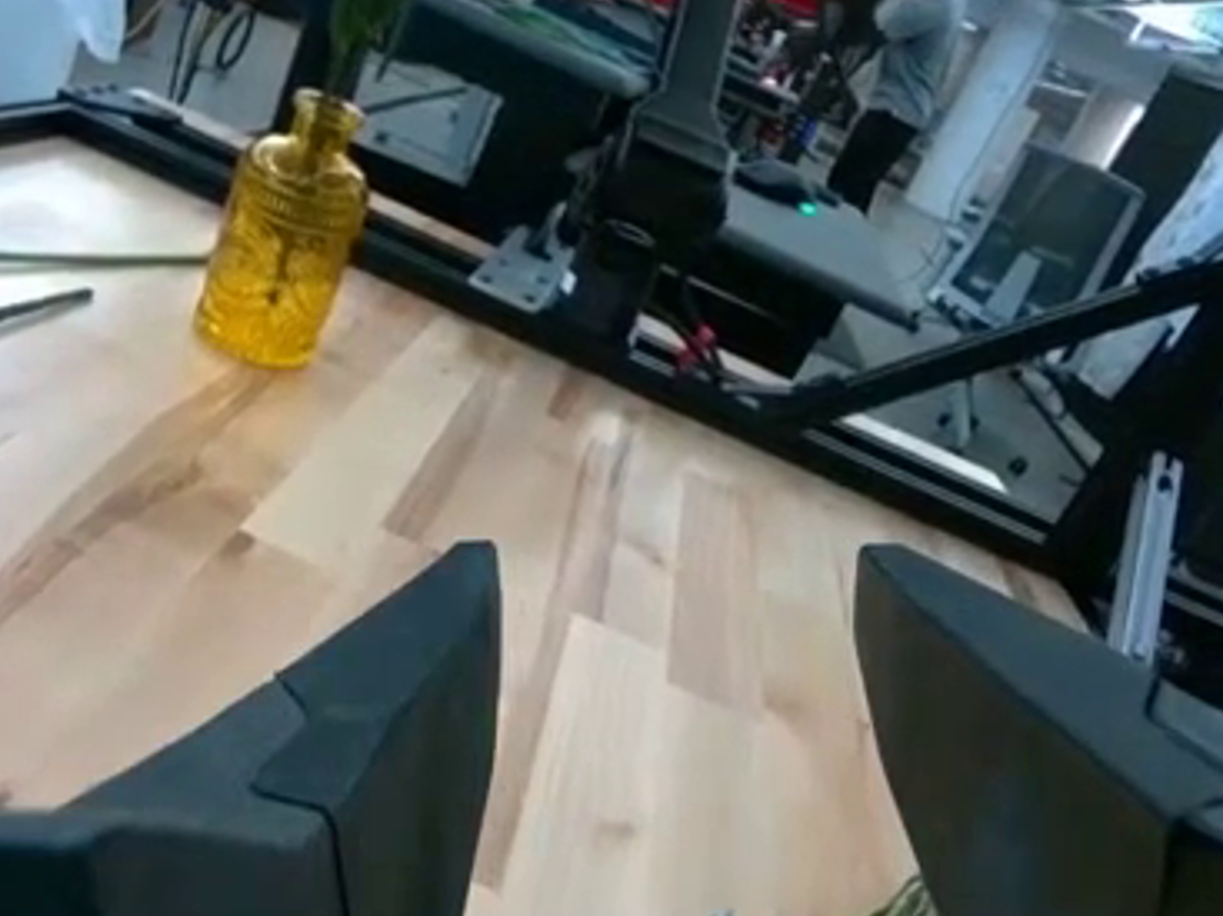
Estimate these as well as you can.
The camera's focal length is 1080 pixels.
The yellow vase at [298, 191] width? Reply in plain English. Answer: 6.0 centimeters, roughly.
Next: overall length of the yellow vase at [298, 191]. Reply in plain English. Answer: That's around 13.1 centimeters.
How far does the yellow vase at [298, 191] lie from the point of view of this shot? Reply in plain English. Answer: Estimated at 50.1 centimeters.
